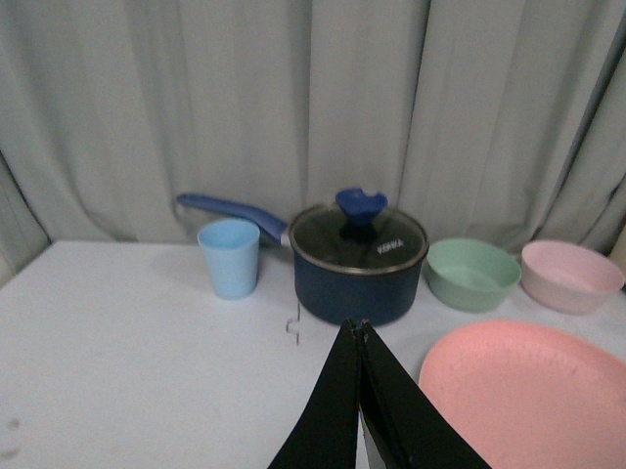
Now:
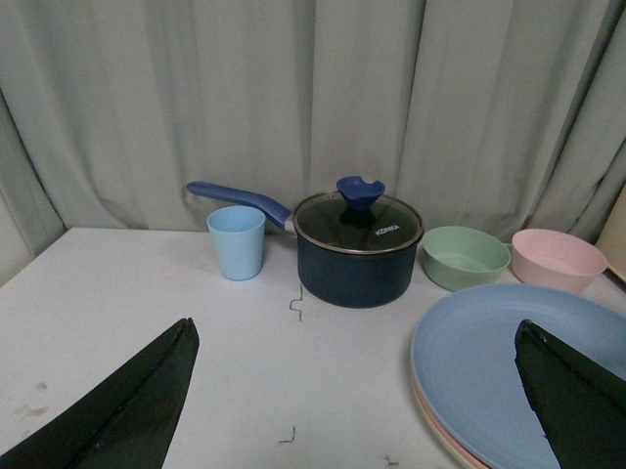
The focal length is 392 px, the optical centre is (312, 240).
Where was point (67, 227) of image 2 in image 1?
[52, 240]
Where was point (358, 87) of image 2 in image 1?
[358, 93]
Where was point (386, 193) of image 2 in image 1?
[389, 205]
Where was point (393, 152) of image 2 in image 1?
[396, 162]
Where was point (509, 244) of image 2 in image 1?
[518, 257]
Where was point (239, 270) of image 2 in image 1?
[232, 288]
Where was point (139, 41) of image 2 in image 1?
[122, 44]
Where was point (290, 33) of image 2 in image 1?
[286, 36]
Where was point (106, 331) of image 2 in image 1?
[88, 357]
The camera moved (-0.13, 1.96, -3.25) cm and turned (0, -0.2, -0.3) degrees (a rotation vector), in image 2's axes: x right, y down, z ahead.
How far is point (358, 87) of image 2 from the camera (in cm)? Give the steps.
In image 1: (358, 93)
Lens distortion: small
Corrected for the turn = (358, 93) rotated by (0, 0.2, 0.3) degrees = (360, 93)
Shift in y = 93 - 87 = 6 px, too small to triangulate
Estimated depth ~ 49.2 cm
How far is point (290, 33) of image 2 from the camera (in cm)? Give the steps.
In image 1: (286, 36)
Lens distortion: small
Corrected for the turn = (286, 36) rotated by (0, 0.2, 0.3) degrees = (288, 36)
Shift in y = 36 - 33 = 3 px, too small to triangulate
Estimated depth ~ 46.0 cm
